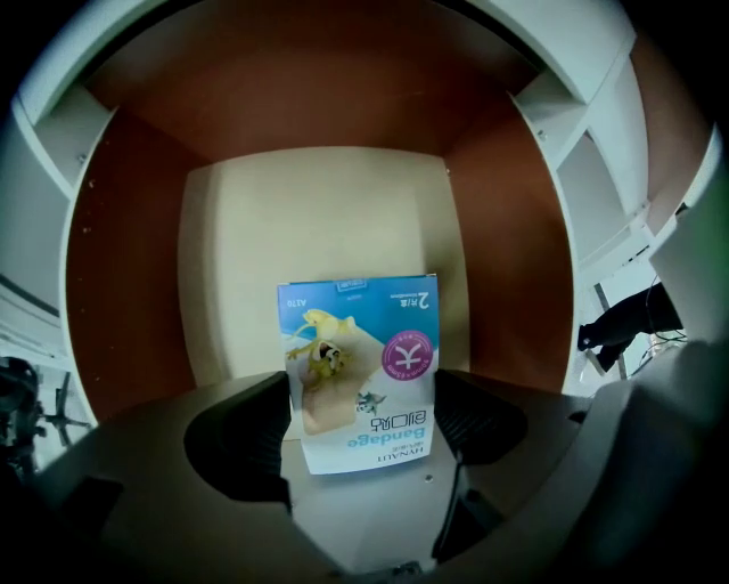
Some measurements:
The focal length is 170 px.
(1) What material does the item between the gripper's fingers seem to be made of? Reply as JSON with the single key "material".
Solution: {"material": "cardboard"}
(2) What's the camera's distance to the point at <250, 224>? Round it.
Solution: 15 cm
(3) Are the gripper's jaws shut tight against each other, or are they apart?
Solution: The jaws are apart, with a small box between them.
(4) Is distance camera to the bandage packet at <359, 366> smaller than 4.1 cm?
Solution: No
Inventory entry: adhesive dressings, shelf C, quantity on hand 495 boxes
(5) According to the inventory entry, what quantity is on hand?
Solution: 495 boxes
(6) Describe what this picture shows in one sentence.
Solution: A gripper with dark fingertips holds a blue and white bandage box in front of an open compartment with reddish-brown sides and a cream-coloured back.
